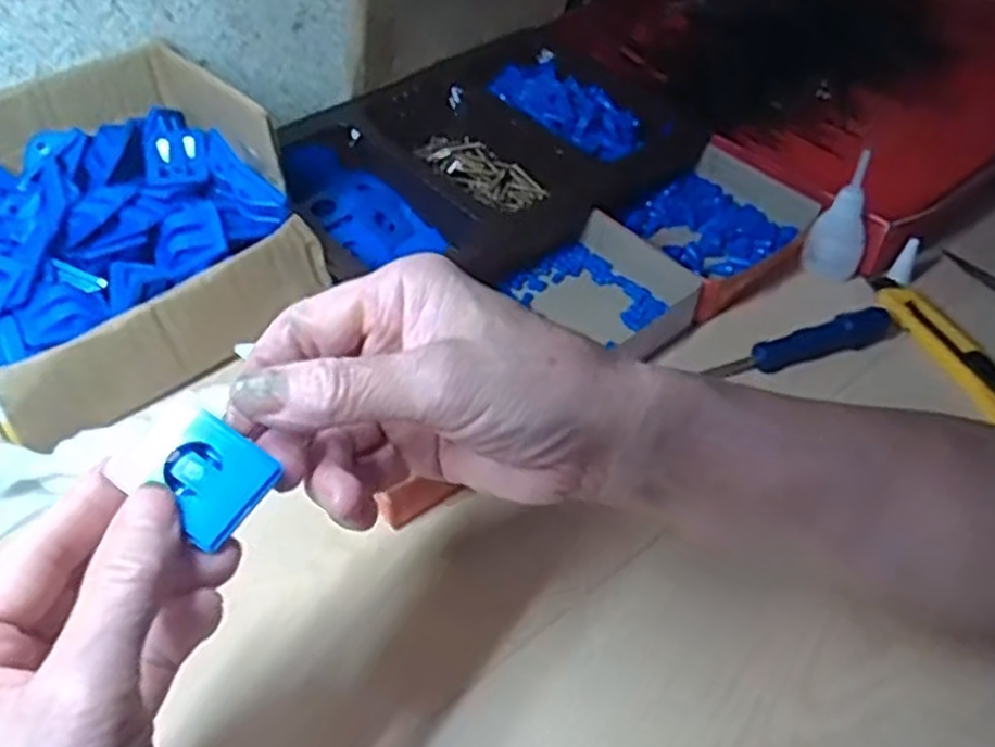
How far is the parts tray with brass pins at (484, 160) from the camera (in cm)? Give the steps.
Opposite edges: (413, 80), (554, 248)
Physical size ≈ 15.6 cm
Size in the image = sqrt((554 - 413)^2 + (248 - 80)^2) = 219 px
Focal length ≈ 870 px
Depth = focal length * physical size / size in the image = 870 * 15.6 / 219 = 62.0 cm
